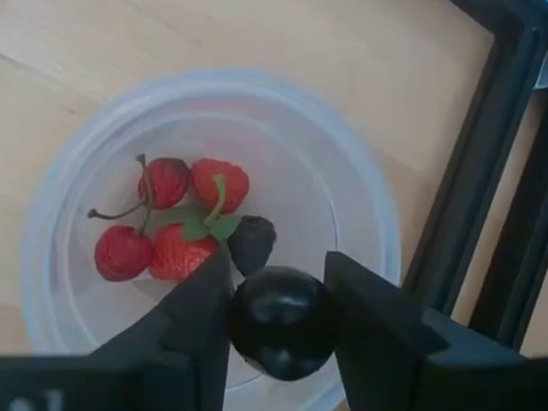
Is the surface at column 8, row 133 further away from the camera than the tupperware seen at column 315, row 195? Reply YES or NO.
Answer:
NO
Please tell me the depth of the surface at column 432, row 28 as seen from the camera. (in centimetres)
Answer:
23.7cm
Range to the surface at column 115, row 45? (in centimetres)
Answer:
17.5cm
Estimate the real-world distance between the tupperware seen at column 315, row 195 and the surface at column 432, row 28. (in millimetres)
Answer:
123mm
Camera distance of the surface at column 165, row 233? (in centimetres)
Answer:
16.3cm
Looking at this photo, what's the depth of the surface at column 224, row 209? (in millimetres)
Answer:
171mm
